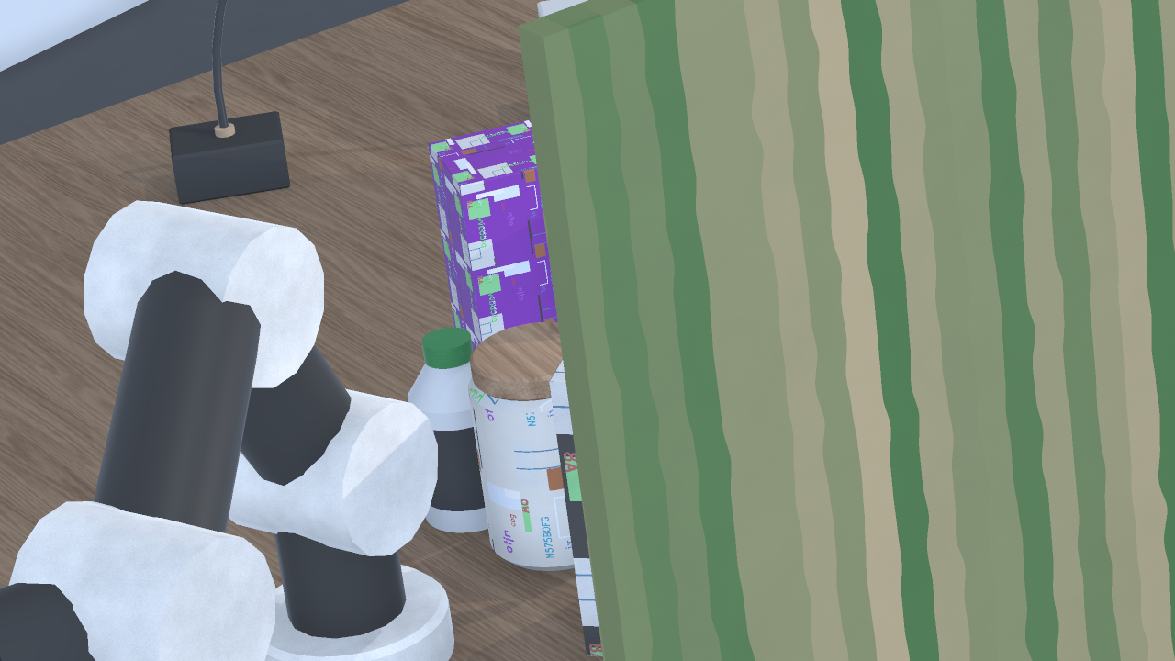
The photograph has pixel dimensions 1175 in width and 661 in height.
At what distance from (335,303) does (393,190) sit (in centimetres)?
18.2

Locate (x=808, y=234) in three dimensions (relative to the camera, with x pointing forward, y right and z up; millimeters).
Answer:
(2000, 99, 43)

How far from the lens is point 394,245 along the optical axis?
3100mm

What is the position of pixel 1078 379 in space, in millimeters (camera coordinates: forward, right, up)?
(2123, 235, -23)

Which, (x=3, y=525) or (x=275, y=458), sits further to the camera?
(x=3, y=525)

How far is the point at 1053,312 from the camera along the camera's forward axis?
6.892ft

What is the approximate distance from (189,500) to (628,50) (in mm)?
411

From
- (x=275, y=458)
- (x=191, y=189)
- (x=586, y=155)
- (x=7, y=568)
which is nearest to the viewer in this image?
(x=586, y=155)

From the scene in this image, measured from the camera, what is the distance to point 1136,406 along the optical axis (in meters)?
2.15

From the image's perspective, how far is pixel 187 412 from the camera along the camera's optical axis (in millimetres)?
2256

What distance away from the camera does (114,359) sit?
2988 mm

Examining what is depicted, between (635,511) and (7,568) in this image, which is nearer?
(635,511)

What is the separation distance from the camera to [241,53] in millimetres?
5362

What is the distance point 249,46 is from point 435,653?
2.90m

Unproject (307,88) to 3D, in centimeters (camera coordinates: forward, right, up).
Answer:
(337.7, -21.3, 18.4)

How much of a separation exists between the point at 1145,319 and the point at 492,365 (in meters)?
0.58

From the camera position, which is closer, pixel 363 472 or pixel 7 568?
pixel 363 472

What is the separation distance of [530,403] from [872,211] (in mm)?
613

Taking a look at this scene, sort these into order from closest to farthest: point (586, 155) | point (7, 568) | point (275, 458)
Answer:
point (586, 155), point (275, 458), point (7, 568)

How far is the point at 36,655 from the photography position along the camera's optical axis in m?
2.13

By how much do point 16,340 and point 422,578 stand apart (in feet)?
1.81

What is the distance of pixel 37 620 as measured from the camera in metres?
2.13

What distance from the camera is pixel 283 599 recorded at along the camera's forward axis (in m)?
2.59
